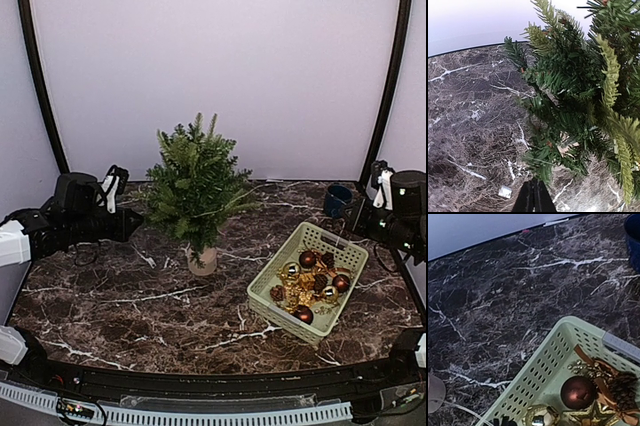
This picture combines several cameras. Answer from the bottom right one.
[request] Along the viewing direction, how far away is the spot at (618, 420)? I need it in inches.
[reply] 11.7in
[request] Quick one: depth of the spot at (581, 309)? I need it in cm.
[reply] 43.0cm
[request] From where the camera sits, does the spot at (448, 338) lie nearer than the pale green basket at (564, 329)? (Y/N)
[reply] N
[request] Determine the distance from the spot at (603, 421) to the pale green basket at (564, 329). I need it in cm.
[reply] 14.1cm
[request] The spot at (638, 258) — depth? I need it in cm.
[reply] 38.7cm
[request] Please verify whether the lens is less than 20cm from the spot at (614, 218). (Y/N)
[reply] N
